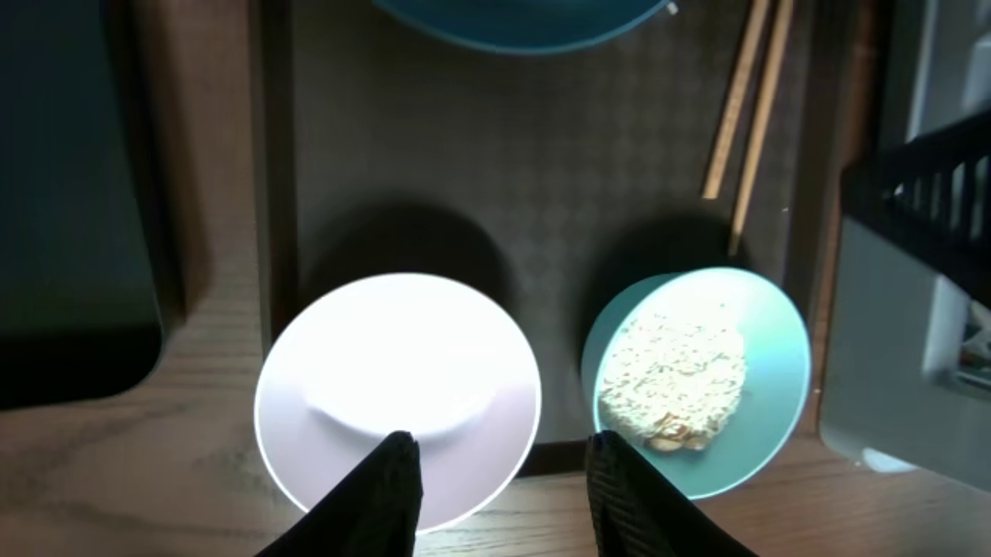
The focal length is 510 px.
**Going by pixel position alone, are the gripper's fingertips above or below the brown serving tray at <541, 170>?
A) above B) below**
B) below

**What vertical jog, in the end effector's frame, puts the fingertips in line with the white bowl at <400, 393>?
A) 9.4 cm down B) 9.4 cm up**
A) 9.4 cm down

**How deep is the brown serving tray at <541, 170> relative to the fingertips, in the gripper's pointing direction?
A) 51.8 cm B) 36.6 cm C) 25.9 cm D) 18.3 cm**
D) 18.3 cm

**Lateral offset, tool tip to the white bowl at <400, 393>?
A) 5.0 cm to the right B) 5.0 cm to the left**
B) 5.0 cm to the left

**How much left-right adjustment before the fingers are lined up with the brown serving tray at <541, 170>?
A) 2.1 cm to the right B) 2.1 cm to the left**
A) 2.1 cm to the right

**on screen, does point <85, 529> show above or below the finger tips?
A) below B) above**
A) below

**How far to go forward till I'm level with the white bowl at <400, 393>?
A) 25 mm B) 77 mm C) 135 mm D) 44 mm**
C) 135 mm

